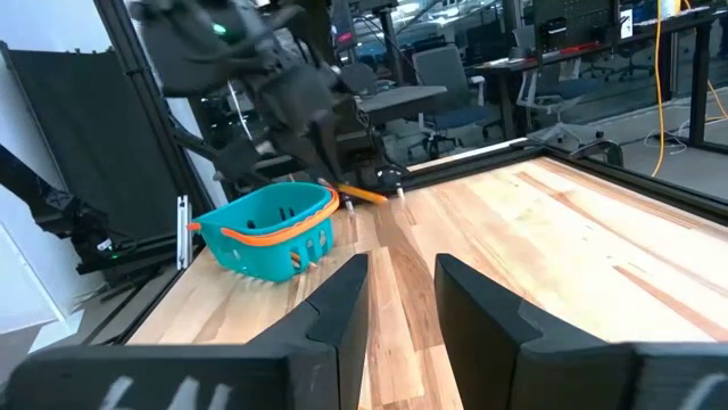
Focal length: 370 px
Input: Give me the fingertip distance to the green basket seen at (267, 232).
Output: 382 millimetres.
